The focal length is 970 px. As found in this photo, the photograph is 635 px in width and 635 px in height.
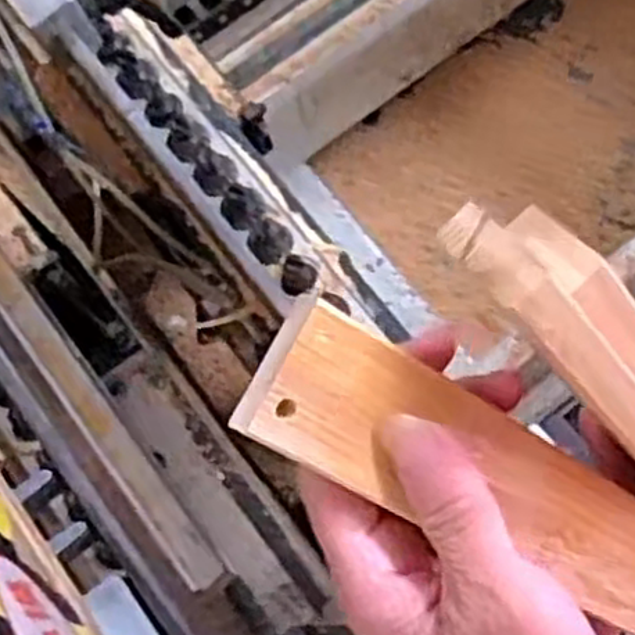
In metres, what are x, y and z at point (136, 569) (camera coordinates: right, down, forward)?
(-0.087, 0.123, 0.485)

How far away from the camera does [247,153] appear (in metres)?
0.70

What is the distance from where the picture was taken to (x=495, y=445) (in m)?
0.29

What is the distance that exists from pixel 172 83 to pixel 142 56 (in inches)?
1.09

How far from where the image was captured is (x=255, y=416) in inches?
10.41

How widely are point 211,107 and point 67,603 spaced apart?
1.404 feet

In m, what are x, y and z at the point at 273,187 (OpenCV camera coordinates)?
(-0.029, -0.090, 0.679)

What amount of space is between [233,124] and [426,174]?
872mm

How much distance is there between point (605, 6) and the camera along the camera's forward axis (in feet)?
5.11

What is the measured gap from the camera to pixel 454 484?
26.8cm

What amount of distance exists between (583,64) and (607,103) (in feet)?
0.25

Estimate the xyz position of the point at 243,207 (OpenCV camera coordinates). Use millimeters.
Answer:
(-48, -73, 652)

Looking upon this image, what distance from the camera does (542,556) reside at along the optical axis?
0.997 feet

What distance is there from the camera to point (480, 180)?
1572mm

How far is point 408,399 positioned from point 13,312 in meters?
0.46

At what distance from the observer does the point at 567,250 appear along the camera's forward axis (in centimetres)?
26.7

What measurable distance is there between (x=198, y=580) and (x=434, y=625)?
1.202 ft

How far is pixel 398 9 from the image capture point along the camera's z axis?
52.26 inches
